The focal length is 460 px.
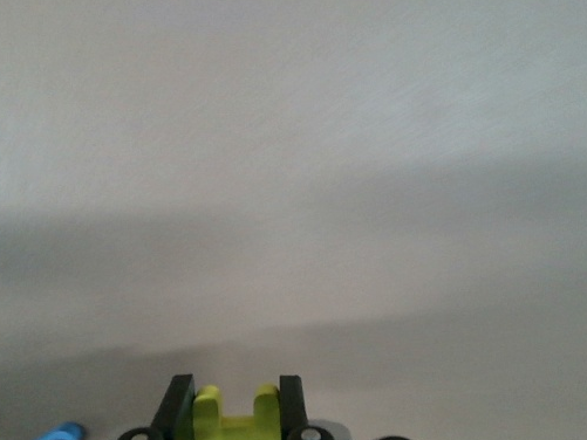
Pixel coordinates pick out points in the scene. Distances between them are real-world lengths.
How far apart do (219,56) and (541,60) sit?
0.154 meters

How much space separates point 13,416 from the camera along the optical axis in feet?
0.694

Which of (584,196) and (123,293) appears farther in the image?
(584,196)

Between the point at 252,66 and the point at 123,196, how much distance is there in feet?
0.278

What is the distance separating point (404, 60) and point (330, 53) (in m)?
0.035

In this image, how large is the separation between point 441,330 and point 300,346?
72 mm

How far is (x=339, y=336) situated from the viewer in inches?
8.94

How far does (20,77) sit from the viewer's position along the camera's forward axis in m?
0.197

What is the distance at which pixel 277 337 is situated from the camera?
8.79 inches

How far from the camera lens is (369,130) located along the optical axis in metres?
0.218

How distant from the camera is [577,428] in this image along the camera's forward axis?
0.816ft

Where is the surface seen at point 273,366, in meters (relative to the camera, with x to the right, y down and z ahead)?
(-0.010, 0.074, 0.225)

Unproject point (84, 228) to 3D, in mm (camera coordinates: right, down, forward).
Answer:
(-98, 4, 207)

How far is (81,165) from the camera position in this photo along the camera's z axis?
0.669ft

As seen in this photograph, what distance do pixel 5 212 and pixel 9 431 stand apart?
0.359 ft

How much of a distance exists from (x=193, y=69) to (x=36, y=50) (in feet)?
0.230

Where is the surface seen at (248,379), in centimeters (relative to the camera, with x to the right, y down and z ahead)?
(-2.2, 8.0, 22.4)

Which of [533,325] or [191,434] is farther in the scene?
[533,325]

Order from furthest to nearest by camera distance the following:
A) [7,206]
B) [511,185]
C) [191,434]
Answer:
1. [511,185]
2. [7,206]
3. [191,434]

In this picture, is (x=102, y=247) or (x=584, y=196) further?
(x=584, y=196)

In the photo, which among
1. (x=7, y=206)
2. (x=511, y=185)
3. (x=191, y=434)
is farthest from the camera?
(x=511, y=185)

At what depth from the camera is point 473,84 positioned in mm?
222

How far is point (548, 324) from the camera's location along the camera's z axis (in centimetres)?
24.0
